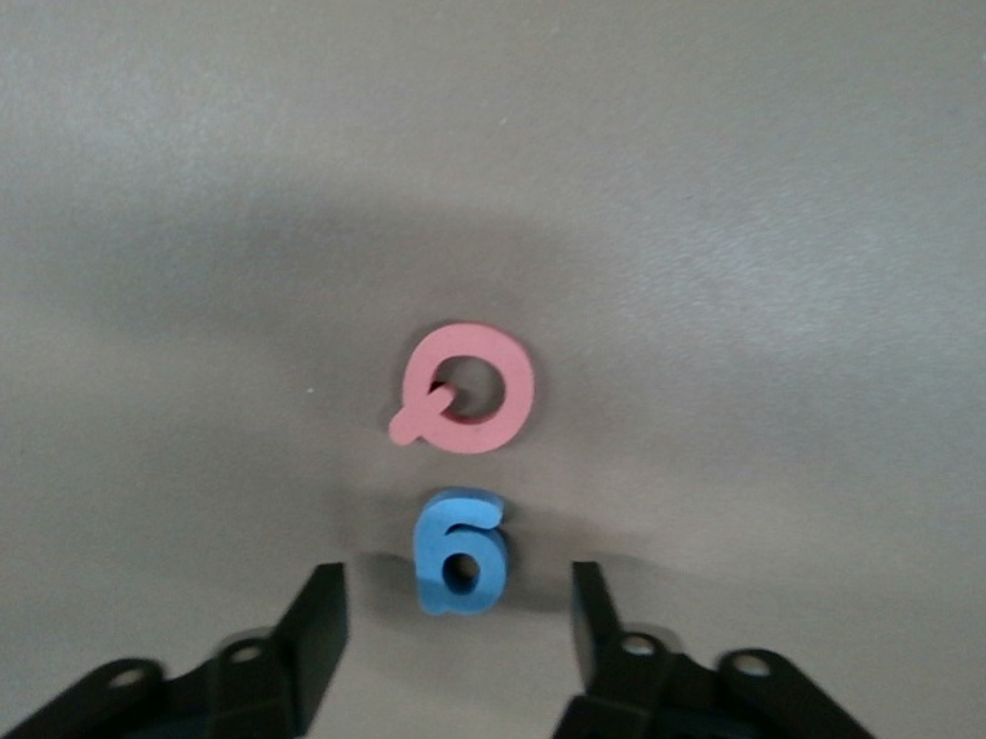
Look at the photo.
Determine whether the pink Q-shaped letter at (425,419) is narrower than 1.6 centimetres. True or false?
false

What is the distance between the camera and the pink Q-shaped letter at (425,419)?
14.8 centimetres

